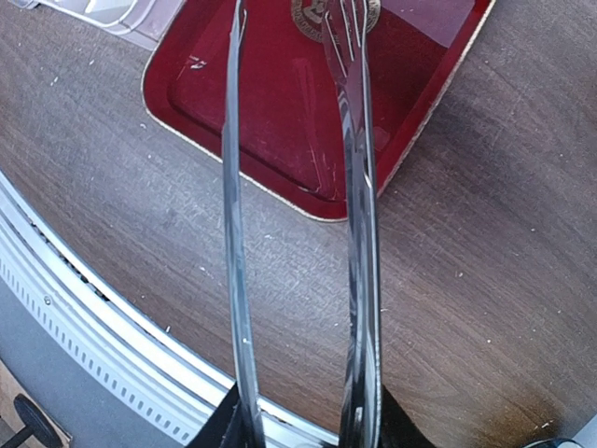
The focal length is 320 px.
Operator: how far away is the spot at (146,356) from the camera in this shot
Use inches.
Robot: ~9.5 in
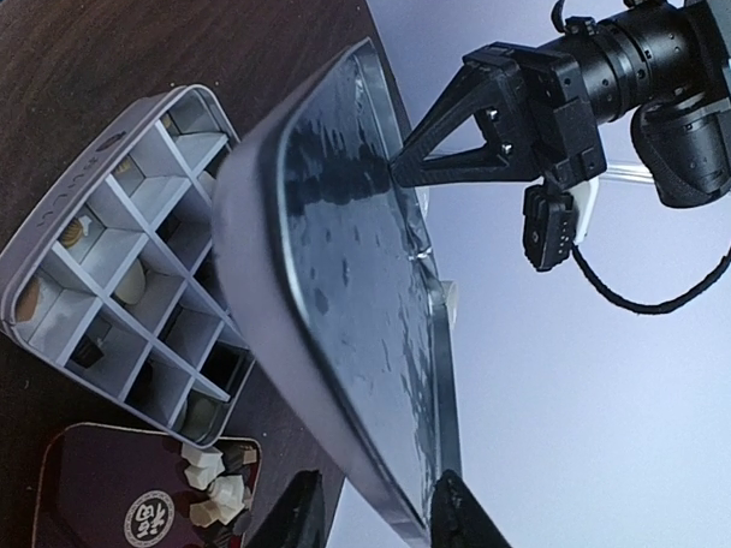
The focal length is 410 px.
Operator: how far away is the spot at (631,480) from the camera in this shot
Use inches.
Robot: ~20.6 in
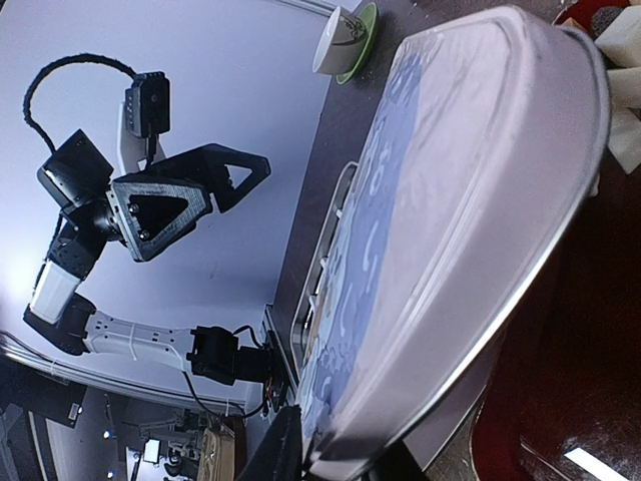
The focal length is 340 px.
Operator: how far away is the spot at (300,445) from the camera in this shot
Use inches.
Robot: ~2.9 in
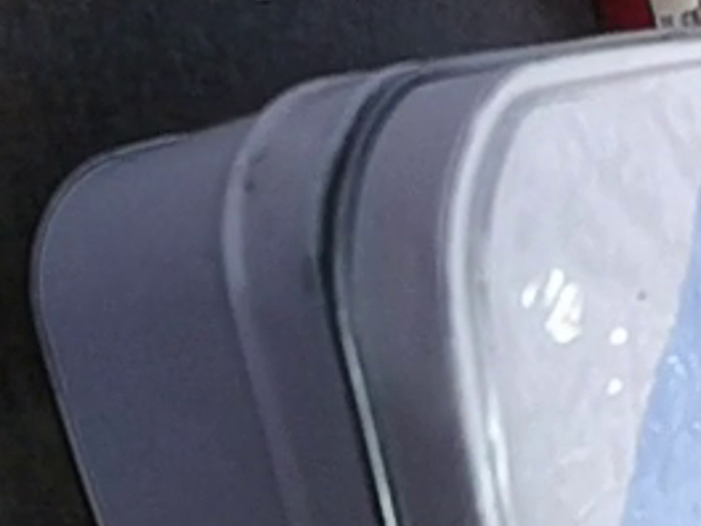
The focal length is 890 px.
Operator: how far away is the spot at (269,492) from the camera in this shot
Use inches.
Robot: ~3.3 in
